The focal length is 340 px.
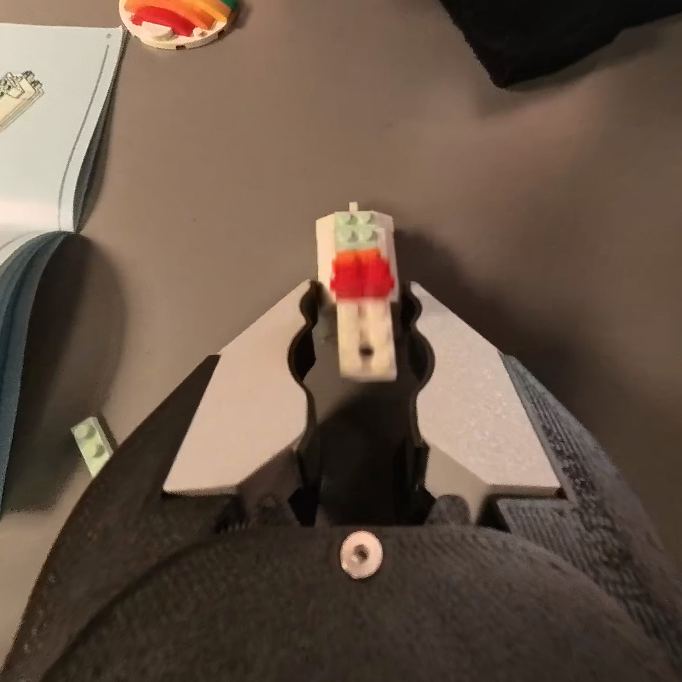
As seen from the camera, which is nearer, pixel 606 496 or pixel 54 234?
pixel 606 496

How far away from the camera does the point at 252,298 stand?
0.154m

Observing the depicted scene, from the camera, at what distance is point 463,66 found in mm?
178

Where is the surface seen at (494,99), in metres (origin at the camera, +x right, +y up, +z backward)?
(0.083, 0.132, -0.173)

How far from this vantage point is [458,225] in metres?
0.159

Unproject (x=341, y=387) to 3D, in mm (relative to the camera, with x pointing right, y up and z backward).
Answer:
(1, -18, -145)

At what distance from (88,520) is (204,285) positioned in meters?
0.110

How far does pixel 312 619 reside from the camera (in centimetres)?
4.7

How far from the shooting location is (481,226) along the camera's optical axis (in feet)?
0.519

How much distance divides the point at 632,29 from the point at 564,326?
0.196 metres

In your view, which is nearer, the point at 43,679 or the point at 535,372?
the point at 43,679

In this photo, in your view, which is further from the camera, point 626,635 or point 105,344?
point 105,344

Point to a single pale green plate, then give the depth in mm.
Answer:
(91, 444), 139 mm

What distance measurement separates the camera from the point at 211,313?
154 millimetres

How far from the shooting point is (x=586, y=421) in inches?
5.44

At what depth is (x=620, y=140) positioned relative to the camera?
0.166 meters

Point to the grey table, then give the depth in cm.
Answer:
(510,175), 16.4 cm

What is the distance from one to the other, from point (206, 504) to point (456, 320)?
0.267 feet

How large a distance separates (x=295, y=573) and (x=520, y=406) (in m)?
0.057
